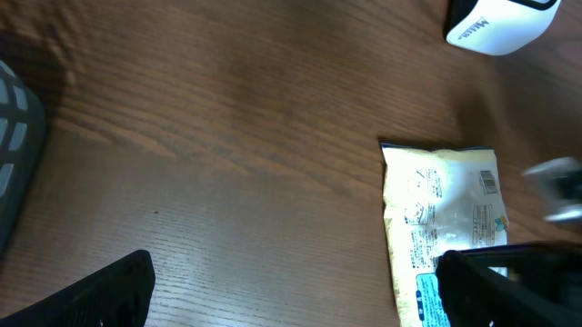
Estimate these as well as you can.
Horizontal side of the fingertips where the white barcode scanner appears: right
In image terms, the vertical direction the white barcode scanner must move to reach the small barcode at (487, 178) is down.
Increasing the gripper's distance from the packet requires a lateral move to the left.
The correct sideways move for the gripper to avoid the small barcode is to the left.
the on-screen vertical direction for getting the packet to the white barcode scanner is up
